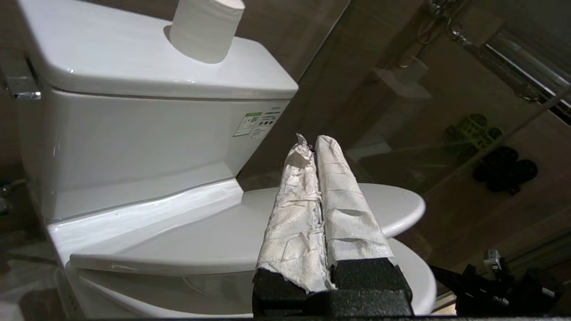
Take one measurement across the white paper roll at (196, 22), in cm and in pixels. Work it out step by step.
True size ≈ 10.0 cm
Opposite edges: (174, 15), (234, 35)
Size in pixels = √((234 − 174)² + (35 − 15)²) = 63 px
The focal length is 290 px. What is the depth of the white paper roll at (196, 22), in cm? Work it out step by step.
Depth = focal length × true size ÷ size in pixels = 290 × 10.0 ÷ 63 = 46.0 cm
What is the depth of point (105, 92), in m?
0.357
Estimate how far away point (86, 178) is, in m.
0.441
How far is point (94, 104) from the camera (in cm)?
35.6
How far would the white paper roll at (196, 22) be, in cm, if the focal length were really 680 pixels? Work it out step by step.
Depth = focal length × true size ÷ size in pixels = 680 × 10.0 ÷ 63 = 107.9 cm
